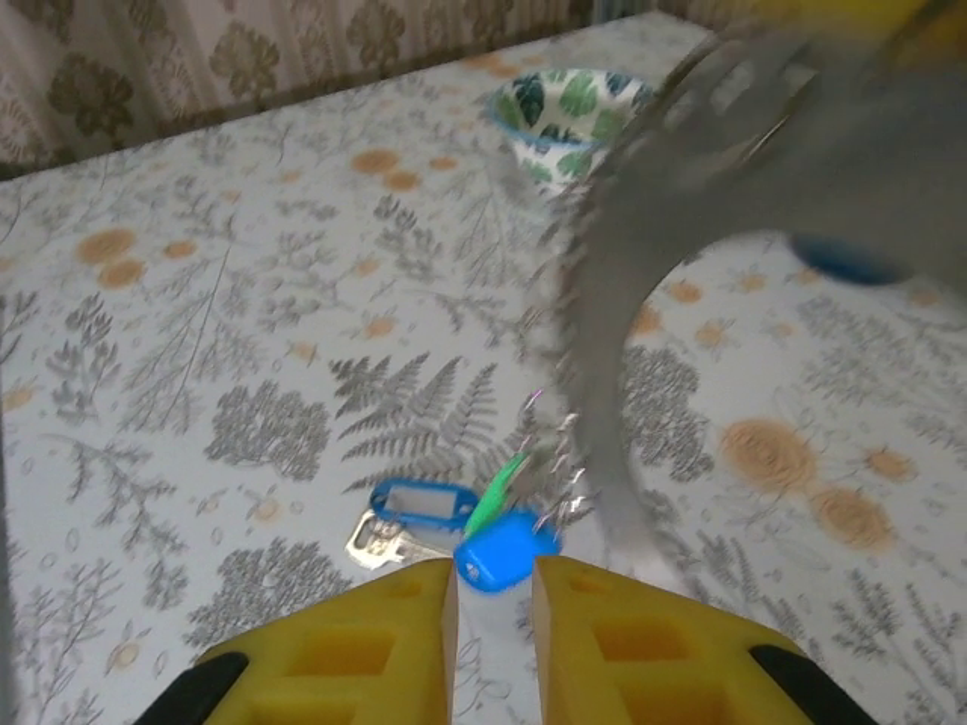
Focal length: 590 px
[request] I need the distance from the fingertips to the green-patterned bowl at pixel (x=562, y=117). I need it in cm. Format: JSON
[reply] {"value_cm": 43.2}
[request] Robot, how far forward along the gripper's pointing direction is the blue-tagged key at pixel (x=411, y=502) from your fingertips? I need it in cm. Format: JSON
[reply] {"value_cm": 14.0}
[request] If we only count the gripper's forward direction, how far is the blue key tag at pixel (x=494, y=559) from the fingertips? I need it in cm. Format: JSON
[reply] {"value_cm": 7.9}
